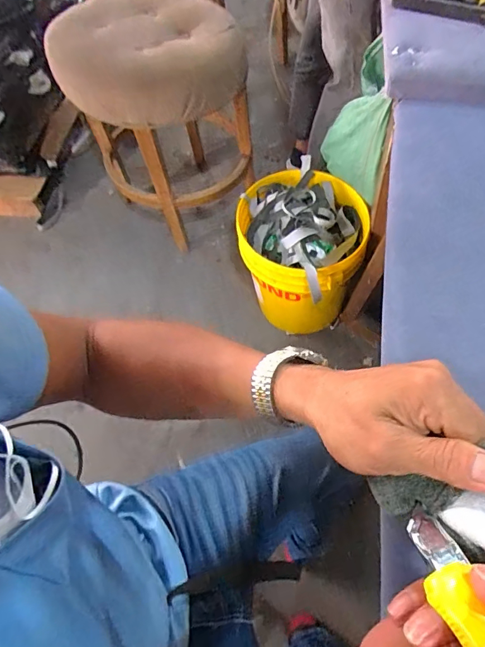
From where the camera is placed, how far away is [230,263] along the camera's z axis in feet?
4.782

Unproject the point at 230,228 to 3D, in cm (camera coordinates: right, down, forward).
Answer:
(-1.7, -33.6, 151.4)

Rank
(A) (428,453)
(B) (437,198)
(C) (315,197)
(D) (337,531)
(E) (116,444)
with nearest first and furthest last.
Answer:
(A) (428,453) → (B) (437,198) → (D) (337,531) → (C) (315,197) → (E) (116,444)

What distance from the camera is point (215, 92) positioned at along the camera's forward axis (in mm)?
1055

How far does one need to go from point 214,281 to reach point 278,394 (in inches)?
49.26

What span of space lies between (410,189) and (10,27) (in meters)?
1.660

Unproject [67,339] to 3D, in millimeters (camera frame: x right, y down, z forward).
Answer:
(-125, 10, 372)

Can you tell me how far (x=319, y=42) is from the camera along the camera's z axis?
1.189 m

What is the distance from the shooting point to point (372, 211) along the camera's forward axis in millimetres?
996

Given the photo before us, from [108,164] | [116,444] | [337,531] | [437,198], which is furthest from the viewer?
[108,164]

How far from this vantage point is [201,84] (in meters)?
1.042

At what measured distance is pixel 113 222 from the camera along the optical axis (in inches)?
65.83

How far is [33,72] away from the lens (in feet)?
5.506

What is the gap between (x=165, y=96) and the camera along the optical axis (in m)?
1.060

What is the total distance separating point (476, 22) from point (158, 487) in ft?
2.979

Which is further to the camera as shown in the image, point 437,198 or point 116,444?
point 116,444

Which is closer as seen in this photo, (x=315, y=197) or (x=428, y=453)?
(x=428, y=453)

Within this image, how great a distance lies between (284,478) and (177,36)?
1.115 meters

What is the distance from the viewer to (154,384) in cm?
36.8

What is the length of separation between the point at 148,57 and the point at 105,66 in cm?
10.7

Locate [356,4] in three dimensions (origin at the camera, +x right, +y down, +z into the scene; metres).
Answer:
(0.254, -0.699, 0.865)

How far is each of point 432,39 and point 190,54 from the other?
623 millimetres
